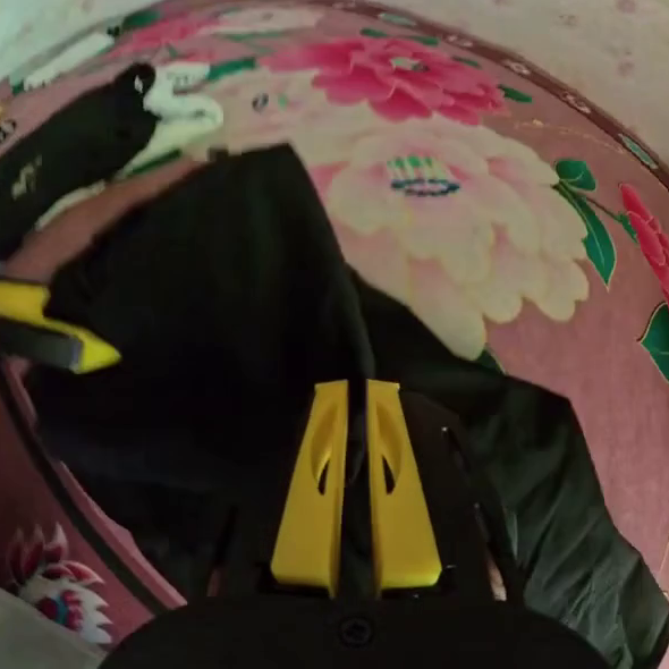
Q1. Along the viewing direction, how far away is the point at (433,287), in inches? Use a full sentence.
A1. The range from the camera to the point at (433,287) is 15.4 in.

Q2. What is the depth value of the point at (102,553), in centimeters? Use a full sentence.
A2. Along the camera's viewing axis, the point at (102,553) is 22.3 cm out.

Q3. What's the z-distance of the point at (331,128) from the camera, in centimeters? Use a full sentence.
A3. Along the camera's viewing axis, the point at (331,128) is 53.9 cm out.

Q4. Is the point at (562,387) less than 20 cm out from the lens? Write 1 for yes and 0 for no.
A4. 0

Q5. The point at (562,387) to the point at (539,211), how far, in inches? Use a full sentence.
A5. The direct distance between the point at (562,387) and the point at (539,211) works out to 13.5 in.

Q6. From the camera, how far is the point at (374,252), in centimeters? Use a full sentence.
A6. The range from the camera to the point at (374,252) is 40.9 cm.

